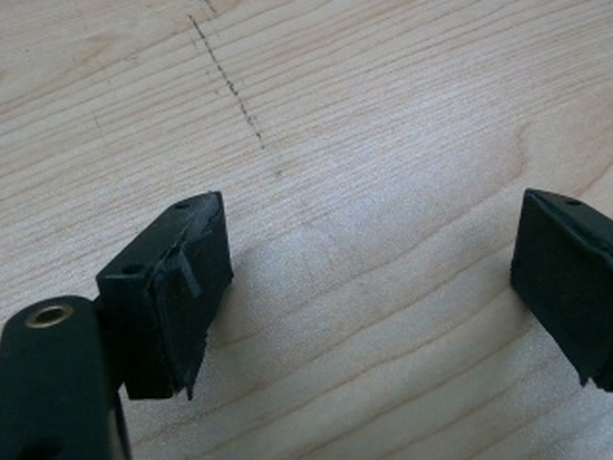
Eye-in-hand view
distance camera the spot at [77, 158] The distance between the lens and the spot at [77, 158] is 0.133 m.
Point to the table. [370, 115]
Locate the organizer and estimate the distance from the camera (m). I don't see the organizer anywhere in the frame.
